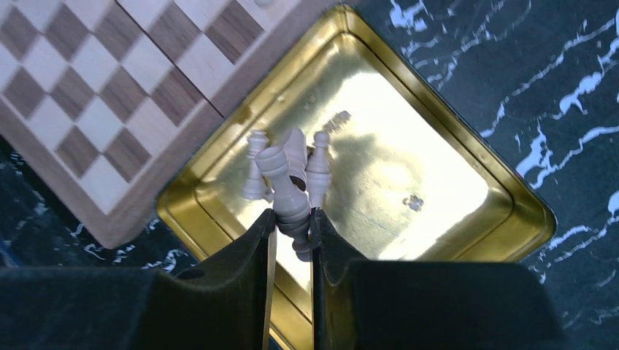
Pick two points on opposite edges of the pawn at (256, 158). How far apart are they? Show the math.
Actual size ≈ 4.8 cm
Endpoints: (256, 130), (256, 199)
Apparent size = 199 - 130 = 69 px
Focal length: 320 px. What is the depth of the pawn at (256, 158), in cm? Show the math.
Depth = focal length * actual size / apparent size = 320 * 4.8 / 69 = 22.3 cm
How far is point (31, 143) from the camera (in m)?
0.242
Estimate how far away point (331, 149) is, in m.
0.222
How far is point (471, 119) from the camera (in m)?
0.209
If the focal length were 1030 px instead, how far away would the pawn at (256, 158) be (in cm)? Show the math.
Depth = focal length * actual size / apparent size = 1030 * 4.8 / 69 = 71.7 cm
